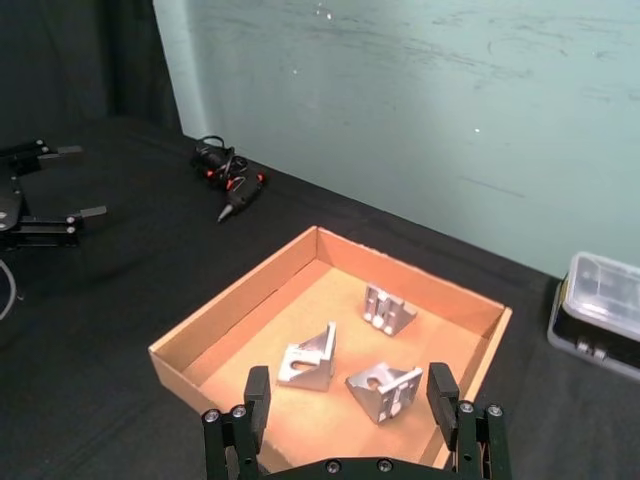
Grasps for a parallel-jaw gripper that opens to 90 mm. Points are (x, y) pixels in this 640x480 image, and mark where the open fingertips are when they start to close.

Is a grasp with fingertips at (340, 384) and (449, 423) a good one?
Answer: No

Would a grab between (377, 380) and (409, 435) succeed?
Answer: Yes

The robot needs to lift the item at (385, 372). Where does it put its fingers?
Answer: [[367, 352], [414, 420]]

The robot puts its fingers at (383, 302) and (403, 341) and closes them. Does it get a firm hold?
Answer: Yes

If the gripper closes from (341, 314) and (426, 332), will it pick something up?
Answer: Yes

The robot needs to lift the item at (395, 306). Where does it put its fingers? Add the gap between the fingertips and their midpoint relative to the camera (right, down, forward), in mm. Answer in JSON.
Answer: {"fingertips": [[341, 304], [429, 330]], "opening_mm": 79, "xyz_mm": [57, 67, 343]}

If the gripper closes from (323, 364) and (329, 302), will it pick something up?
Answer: No

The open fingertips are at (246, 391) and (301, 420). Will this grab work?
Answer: No

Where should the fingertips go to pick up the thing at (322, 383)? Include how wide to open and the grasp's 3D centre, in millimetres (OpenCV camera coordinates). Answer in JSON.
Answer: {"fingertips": [[311, 329], [317, 403]], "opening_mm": 66, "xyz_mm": [-4, 94, 300]}

